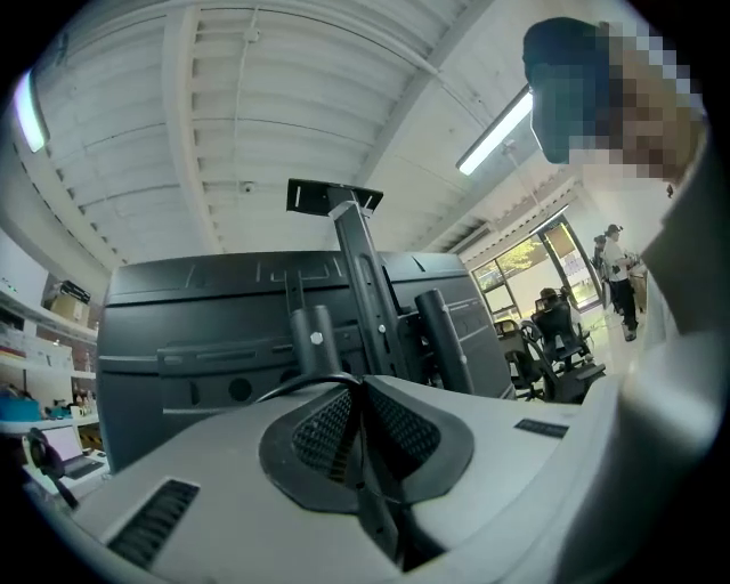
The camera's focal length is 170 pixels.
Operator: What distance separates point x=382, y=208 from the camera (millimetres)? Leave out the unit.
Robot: 2142
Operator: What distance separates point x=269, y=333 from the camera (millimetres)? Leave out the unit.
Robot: 286
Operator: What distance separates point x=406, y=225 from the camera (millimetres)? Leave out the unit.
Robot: 2653
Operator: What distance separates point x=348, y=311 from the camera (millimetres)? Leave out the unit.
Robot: 371
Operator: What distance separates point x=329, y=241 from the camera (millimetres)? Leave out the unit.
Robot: 2410
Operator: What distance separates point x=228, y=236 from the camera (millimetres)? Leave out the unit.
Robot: 1670
